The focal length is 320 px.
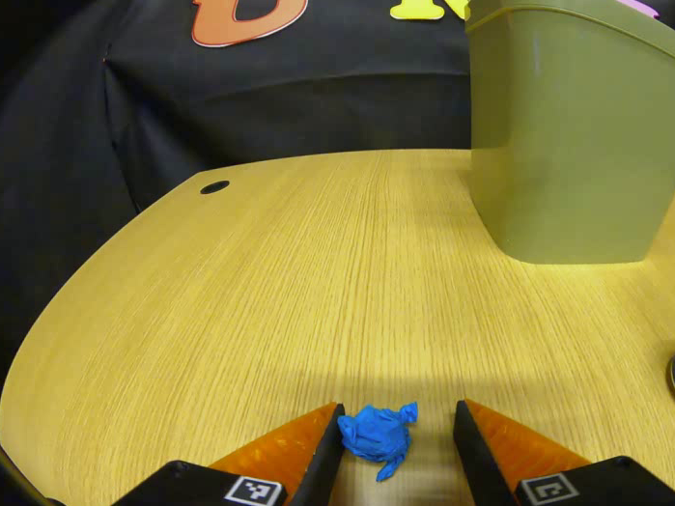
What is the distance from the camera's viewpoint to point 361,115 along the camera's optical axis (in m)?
0.59

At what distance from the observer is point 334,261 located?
0.27 metres

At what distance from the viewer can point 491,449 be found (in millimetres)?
81

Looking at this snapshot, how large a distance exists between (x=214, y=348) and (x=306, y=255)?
125mm

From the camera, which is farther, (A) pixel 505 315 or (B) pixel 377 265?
(B) pixel 377 265

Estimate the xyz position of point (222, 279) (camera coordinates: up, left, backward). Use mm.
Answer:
(-25, 106, -270)

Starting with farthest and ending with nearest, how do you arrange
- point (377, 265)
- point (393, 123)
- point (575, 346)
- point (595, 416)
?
point (393, 123)
point (377, 265)
point (575, 346)
point (595, 416)

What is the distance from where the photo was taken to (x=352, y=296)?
0.22 metres

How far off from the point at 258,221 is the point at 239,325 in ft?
0.60

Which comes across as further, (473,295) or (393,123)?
(393,123)

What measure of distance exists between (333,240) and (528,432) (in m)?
0.24

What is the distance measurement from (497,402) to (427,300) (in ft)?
0.31

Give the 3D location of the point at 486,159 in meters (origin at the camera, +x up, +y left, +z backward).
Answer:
(0.104, -0.134, -0.255)

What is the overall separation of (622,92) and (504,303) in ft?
0.68

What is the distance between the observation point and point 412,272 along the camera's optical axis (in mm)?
236

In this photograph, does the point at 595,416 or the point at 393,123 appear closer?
the point at 595,416

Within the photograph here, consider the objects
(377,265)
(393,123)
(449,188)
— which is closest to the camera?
(377,265)

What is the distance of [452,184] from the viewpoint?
0.38 metres

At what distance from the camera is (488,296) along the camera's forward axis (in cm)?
19.9

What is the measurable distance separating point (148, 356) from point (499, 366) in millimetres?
252

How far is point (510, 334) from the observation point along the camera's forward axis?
0.17 metres

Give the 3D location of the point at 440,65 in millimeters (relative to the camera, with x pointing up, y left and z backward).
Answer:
(458, -184, -512)

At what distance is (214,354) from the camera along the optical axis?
0.19 meters
